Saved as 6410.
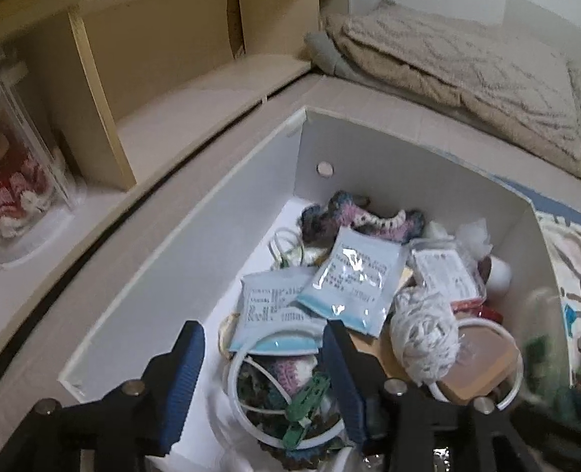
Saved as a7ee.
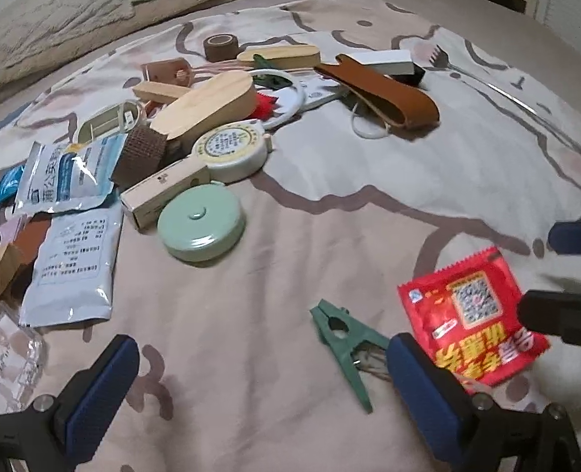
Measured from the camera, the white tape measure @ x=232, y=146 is 189mm away.
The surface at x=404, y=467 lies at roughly 91mm from the camera.
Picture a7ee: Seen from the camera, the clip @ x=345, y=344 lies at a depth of 123mm.
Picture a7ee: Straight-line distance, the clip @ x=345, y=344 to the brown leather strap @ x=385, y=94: 175mm.
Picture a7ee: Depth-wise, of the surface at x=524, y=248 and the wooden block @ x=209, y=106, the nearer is the surface at x=524, y=248.
